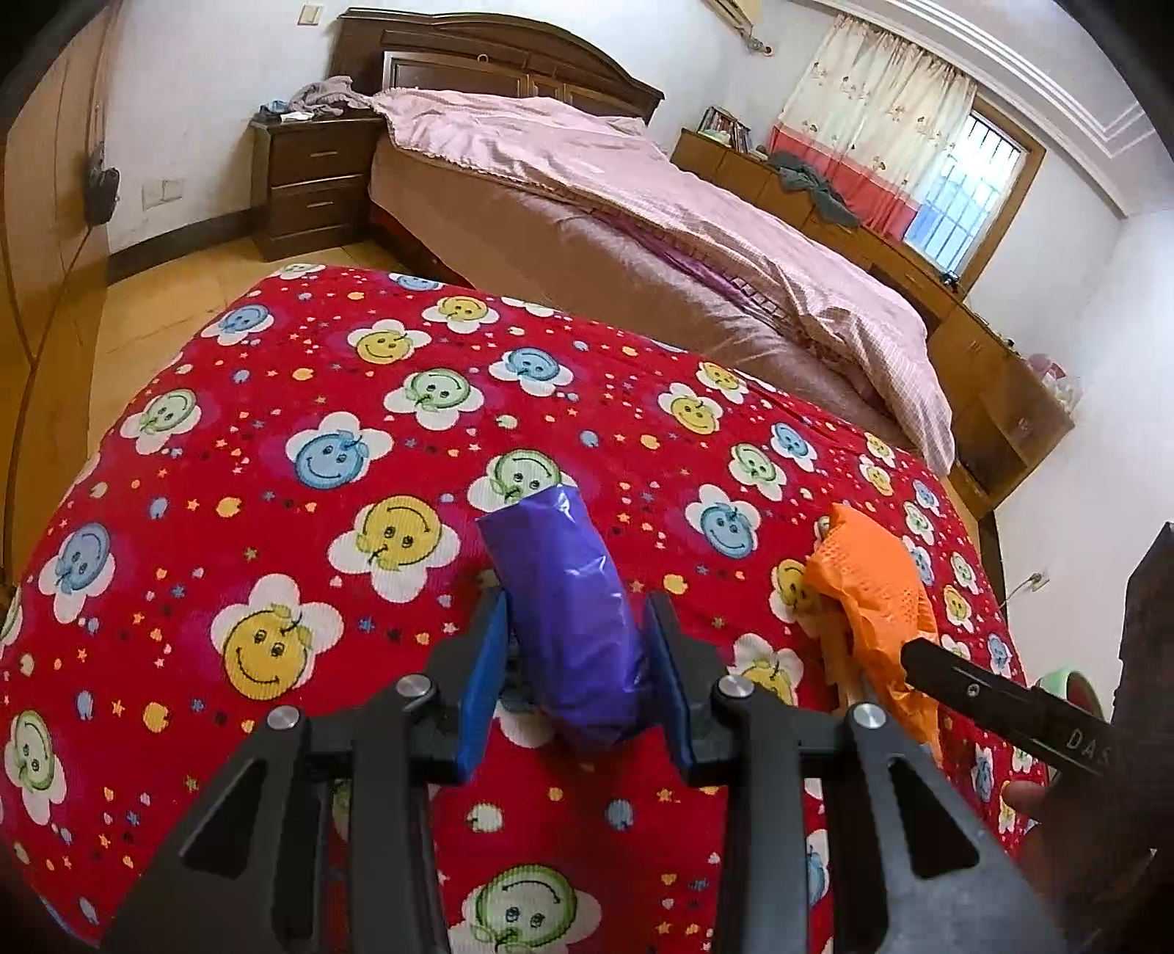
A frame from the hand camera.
The purple bag @ column 572, row 621 has a width of 1.2 in.
Between the nightstand @ column 312, row 170 and the purple bag @ column 572, row 621, the more distant from the lens is the nightstand.
Comparing the pink cover @ column 548, row 147 with the orange plastic bag @ column 862, row 564, the object at greater depth is the pink cover.
The distance of the nightstand @ column 312, row 170 from the pink cover @ column 548, row 147 is about 30.8 in.
